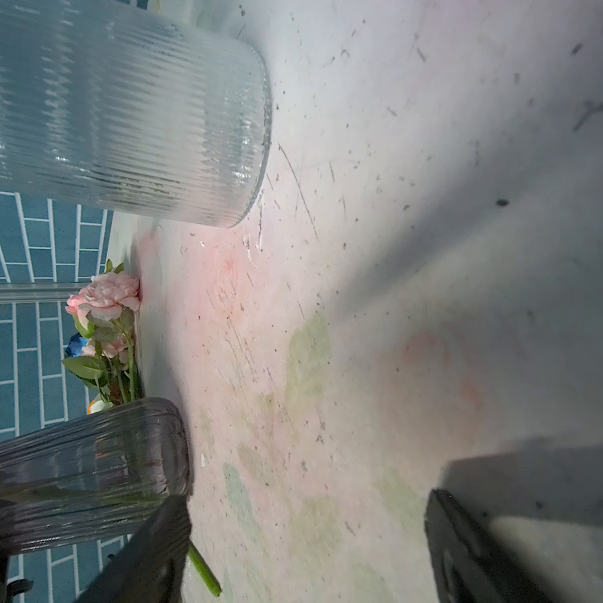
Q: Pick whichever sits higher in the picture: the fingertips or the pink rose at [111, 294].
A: the pink rose at [111, 294]
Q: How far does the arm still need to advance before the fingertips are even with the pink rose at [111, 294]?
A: 0.314m
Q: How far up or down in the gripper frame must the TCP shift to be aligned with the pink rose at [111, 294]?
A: 0.080m down
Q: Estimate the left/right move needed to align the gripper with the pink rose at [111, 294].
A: 0.230m left
